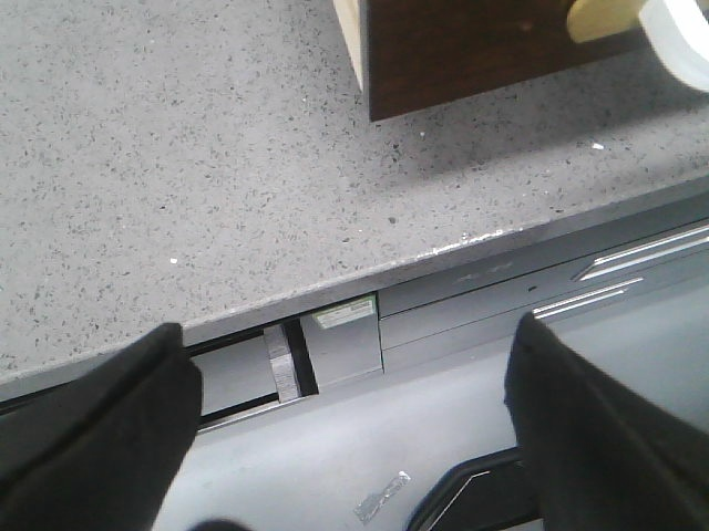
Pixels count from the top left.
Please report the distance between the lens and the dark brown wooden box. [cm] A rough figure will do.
15 centimetres
